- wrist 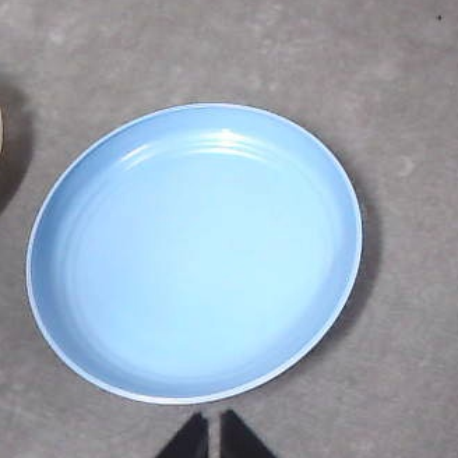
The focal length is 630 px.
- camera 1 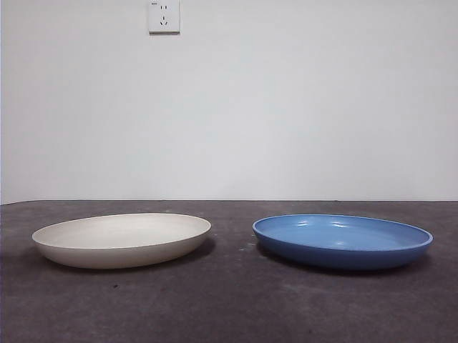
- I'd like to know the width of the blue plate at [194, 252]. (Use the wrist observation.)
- Roughly 19.8 cm.
